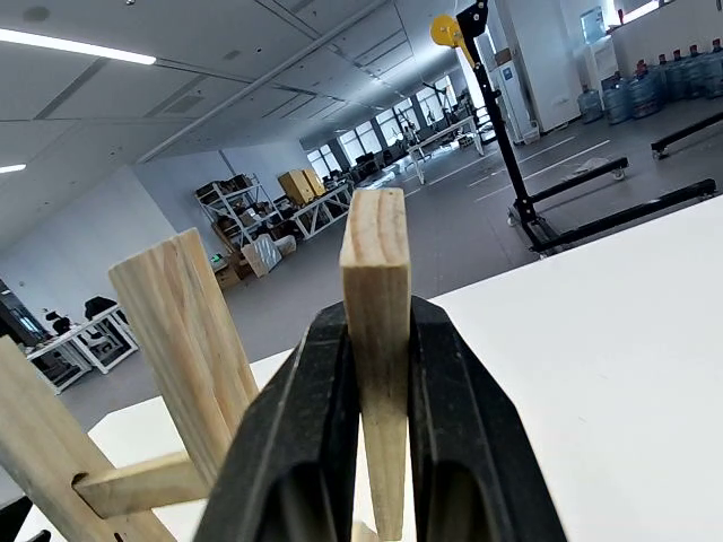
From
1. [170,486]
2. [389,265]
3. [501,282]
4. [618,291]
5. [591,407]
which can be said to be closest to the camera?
[389,265]

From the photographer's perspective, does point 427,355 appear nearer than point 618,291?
Yes

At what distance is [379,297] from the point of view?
2.65 inches

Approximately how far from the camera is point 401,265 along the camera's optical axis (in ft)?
0.21

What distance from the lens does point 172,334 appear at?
0.400 ft

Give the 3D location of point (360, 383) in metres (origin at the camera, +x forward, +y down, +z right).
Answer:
(0.078, 0.022, -0.003)

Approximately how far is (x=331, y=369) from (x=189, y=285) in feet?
0.30

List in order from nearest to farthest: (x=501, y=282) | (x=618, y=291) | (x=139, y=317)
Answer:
(x=139, y=317), (x=618, y=291), (x=501, y=282)

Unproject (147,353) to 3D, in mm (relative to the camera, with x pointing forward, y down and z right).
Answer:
(125, 24, -83)

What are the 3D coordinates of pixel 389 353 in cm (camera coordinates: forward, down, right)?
(7.4, 1.4, 0.3)

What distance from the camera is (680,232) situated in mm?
346

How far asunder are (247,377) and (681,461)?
0.774 ft

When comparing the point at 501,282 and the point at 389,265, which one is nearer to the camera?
the point at 389,265

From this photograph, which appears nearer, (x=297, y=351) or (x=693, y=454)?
(x=297, y=351)

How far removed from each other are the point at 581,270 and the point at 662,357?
14.5 centimetres

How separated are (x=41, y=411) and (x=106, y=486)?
0.162 feet

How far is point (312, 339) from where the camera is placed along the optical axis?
0.229ft

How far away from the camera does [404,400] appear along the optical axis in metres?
0.08

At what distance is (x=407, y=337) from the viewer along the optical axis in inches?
2.83

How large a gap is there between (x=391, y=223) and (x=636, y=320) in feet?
0.98

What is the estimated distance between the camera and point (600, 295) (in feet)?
1.07

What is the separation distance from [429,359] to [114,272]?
11.1 centimetres

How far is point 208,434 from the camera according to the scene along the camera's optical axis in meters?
0.14
